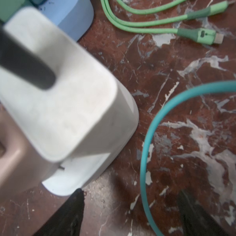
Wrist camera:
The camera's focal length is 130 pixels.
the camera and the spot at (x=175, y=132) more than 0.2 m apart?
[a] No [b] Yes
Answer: [a] No
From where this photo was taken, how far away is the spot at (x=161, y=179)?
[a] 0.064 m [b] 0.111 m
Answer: [b] 0.111 m
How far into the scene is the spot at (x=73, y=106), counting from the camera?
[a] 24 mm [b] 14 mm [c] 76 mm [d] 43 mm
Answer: [d] 43 mm
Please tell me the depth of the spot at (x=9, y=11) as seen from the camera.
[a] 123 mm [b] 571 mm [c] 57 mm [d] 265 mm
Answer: [a] 123 mm
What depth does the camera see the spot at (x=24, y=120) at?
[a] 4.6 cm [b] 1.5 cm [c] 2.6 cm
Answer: [a] 4.6 cm
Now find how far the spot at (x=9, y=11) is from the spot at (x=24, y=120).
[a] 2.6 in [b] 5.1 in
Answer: [b] 5.1 in
